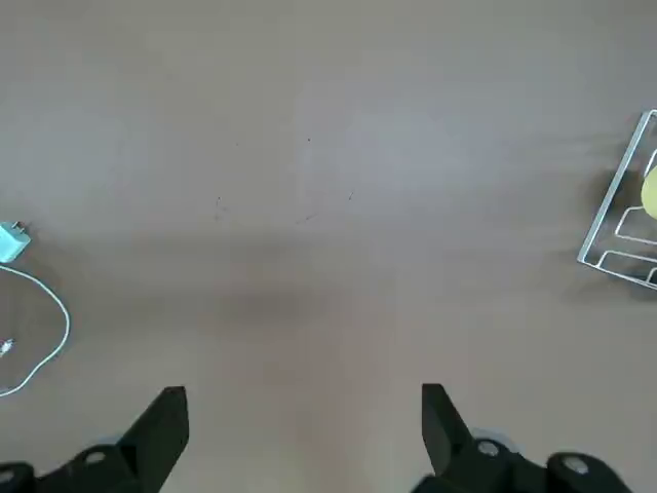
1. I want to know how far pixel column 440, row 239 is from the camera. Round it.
58 cm.
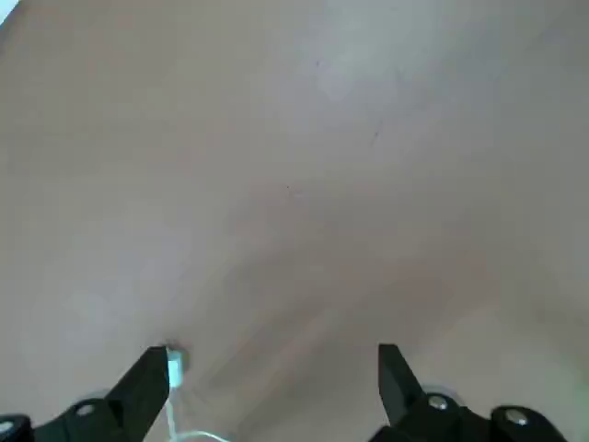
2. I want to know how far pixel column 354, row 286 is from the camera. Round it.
49 cm.
